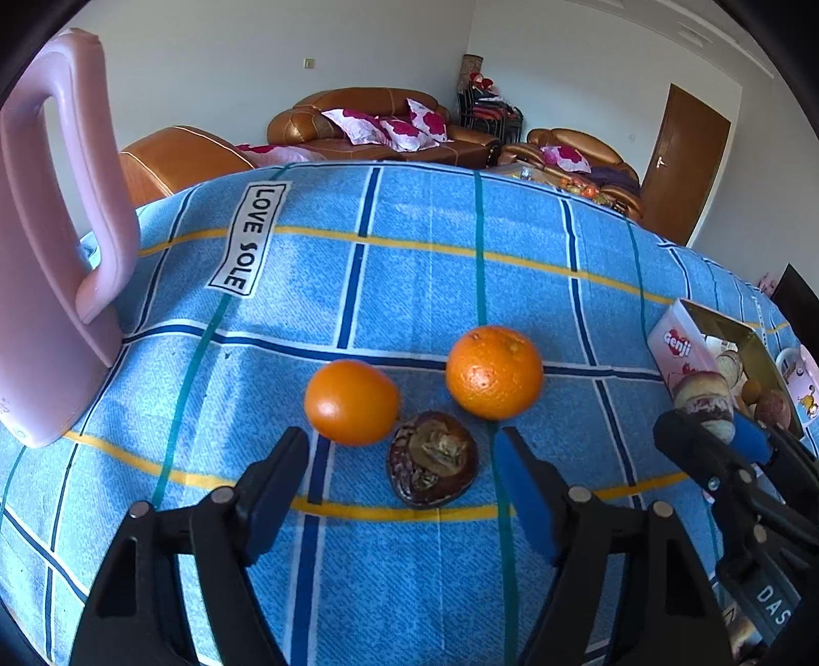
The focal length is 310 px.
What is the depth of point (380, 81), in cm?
208.5
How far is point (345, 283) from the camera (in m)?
0.179
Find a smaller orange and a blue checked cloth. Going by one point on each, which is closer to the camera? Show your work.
Smaller orange: pixel (351, 401), depth ≈ 11.7 cm
Blue checked cloth: pixel (379, 257), depth ≈ 18.9 cm
Comparison: 11.7 < 18.9
Answer: smaller orange
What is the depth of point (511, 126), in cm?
280.3
